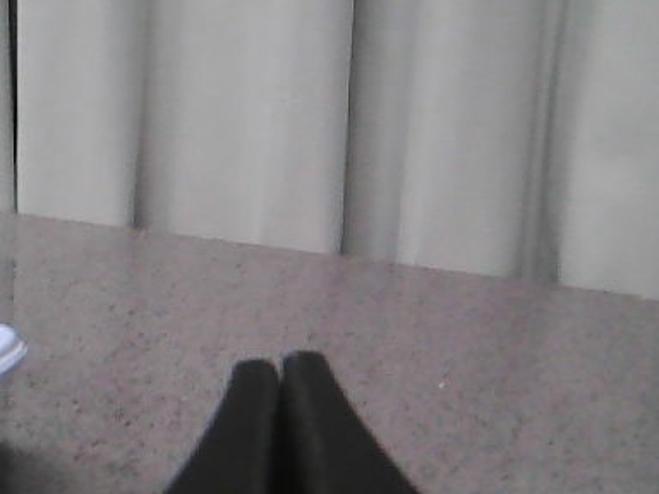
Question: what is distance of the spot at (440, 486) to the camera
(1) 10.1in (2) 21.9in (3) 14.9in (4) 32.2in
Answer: 3

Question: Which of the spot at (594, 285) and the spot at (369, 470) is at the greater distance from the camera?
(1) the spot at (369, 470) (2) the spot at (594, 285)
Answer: 2

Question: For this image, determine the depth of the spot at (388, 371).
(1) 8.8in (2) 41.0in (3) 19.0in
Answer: 3

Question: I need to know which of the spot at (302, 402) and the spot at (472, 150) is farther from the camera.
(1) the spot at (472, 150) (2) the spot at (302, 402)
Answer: 1

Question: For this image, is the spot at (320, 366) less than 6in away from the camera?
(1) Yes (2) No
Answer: 1

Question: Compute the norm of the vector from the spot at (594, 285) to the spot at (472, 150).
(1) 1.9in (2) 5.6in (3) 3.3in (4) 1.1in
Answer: 2

